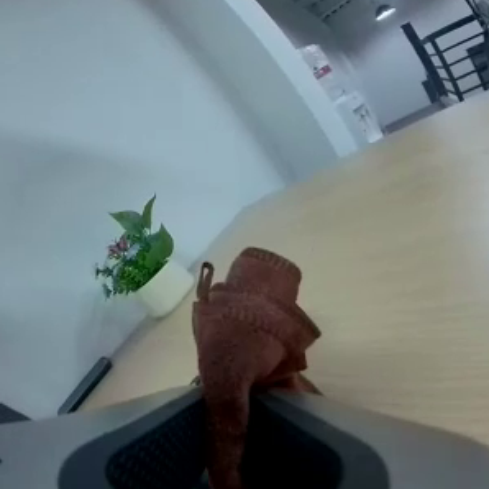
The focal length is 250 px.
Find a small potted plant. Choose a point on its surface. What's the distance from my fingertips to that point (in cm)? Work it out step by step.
Where the fingertips would meet: pixel (219, 374), depth ≈ 10.7 cm
Small potted plant: pixel (138, 265), depth ≈ 45.9 cm
Ahead = object depth - fingertip depth = 45.9 - 10.7 = 35.2 cm
Right of the fingertips ≈ -18.0 cm
Down from the fingertips ≈ -4.1 cm
Distance = sqrt(ahead^2 + right^2 + down^2) = sqrt(35.2^2 + (-18.0)^2 + (-4.1)^2) = 39.7 cm
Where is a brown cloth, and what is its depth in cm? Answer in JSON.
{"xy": [255, 335], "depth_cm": 9.3}
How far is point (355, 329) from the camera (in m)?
0.183
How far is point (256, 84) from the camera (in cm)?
103.4
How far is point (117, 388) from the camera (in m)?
0.352
